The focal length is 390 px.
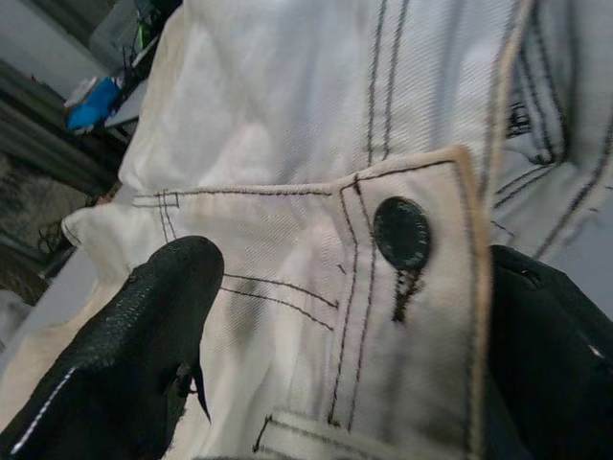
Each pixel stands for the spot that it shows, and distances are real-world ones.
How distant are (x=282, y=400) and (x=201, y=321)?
37mm

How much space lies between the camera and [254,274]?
5.20 inches

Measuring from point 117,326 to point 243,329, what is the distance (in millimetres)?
72

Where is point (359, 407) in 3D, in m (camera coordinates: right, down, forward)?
(0.011, 0.038, 0.084)

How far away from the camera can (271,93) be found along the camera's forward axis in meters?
0.129

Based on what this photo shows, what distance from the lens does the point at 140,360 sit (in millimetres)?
62

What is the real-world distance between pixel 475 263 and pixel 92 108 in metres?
1.192

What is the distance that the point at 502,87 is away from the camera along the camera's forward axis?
8.4 cm

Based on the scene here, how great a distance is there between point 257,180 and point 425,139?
2.62 inches

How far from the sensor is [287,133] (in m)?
0.128

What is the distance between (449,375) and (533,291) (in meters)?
0.022

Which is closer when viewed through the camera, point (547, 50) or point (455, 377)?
point (455, 377)

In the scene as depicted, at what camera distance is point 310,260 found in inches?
4.46

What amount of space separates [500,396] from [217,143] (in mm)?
133

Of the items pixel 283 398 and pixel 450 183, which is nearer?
pixel 450 183

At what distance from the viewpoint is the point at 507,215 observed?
125 mm

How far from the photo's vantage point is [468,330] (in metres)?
0.074

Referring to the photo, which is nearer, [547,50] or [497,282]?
[497,282]

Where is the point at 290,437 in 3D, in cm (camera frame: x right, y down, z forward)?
(-0.4, 4.9, 9.2)

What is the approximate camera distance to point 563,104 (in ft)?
0.361

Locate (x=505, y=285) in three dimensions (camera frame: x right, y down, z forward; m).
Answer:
(0.037, 0.010, 0.072)
